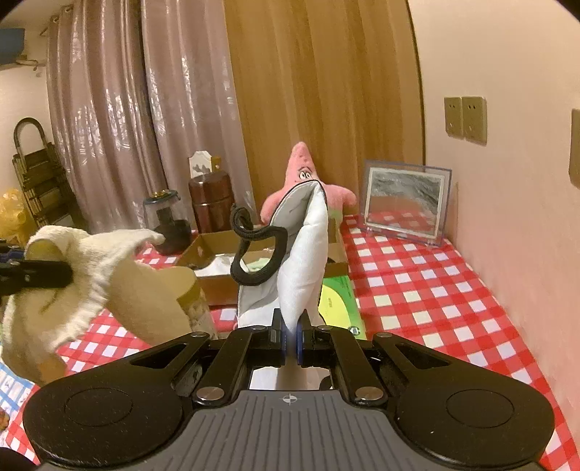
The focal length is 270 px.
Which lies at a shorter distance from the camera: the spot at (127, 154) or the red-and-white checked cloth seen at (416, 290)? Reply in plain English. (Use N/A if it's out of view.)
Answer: The red-and-white checked cloth seen at (416, 290), it seems.
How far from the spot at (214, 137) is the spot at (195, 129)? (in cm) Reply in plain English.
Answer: About 12.4 centimeters.
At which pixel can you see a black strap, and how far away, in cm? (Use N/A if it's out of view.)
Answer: (281, 246), 16.1 centimeters
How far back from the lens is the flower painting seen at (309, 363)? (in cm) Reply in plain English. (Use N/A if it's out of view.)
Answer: N/A
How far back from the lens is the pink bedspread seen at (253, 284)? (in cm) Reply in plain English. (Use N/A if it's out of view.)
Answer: N/A
